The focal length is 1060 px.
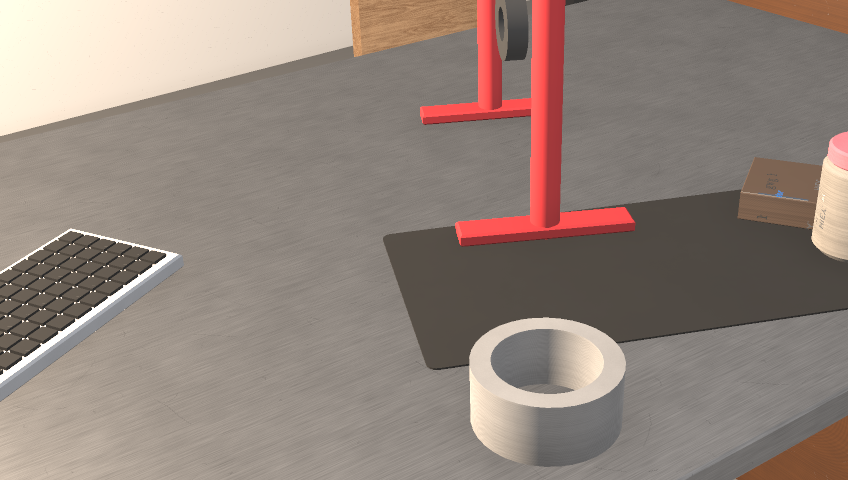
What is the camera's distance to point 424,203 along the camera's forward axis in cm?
103.9

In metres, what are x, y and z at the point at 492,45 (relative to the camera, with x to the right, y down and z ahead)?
(0.076, -0.215, 1.175)

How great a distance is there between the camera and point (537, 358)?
76.3 centimetres

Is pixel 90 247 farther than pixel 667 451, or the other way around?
pixel 90 247

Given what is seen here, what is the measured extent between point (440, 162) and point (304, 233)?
0.197 m

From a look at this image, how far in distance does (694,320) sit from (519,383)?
163 millimetres

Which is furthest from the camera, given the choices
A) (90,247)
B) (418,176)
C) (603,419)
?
(418,176)

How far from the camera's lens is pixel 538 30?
0.873 meters

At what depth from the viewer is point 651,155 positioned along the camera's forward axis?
3.665ft

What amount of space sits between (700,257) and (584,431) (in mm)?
294

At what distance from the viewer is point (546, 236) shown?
95.9 cm

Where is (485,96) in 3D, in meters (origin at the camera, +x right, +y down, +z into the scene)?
(0.070, -0.162, 1.205)

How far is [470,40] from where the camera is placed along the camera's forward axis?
4.846ft

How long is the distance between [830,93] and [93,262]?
85.3 centimetres

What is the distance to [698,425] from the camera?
0.726 metres

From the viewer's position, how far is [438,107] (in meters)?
1.223

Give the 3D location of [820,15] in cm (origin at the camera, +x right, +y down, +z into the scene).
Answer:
(54.6, -30.9, 146.6)

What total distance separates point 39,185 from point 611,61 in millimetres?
719

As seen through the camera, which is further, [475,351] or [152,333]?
[152,333]

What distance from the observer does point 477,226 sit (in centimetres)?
96.3

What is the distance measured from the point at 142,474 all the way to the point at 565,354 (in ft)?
0.987

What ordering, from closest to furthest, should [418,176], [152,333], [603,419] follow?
[603,419] < [152,333] < [418,176]

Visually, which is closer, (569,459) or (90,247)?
(569,459)
